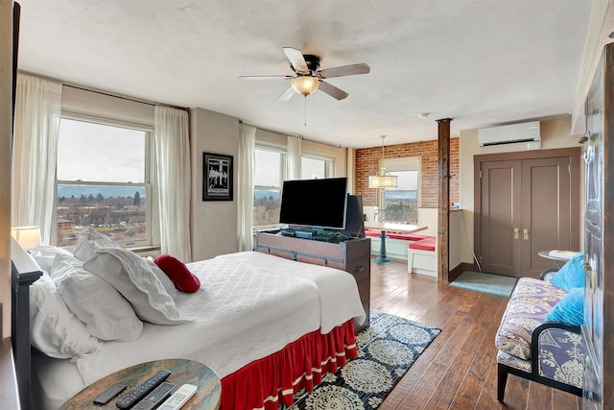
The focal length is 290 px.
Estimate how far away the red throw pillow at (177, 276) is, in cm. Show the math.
Edge pixels: (160, 255), (195, 292)
Actual size across the view ≈ 33.5 cm
Apparent size = √((195 − 160)² + (292 − 255)²) = 51 px
Depth = focal length × actual size / apparent size = 290 × 33.5 / 51 = 190.5 cm
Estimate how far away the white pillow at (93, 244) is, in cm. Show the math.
Edge pixels: (74, 247), (121, 247)
Actual size across the view ≈ 26.9 cm
Apparent size = 121 − 74 = 47 px
Depth = focal length × actual size / apparent size = 290 × 26.9 / 47 = 166.0 cm
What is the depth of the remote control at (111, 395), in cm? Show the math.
Edge pixels: (95, 404), (123, 384)
Actual size across the view ≈ 12.2 cm
Apparent size = √((123 − 95)² + (404 − 384)²) = 34 px
Depth = focal length × actual size / apparent size = 290 × 12.2 / 34 = 104.1 cm
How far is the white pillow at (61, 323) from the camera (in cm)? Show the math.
Edge pixels: (33, 282), (88, 353)
Actual size across the view ≈ 36.0 cm
Apparent size = √((88 − 33)² + (353 − 282)²) = 90 px
Depth = focal length × actual size / apparent size = 290 × 36.0 / 90 = 116.0 cm
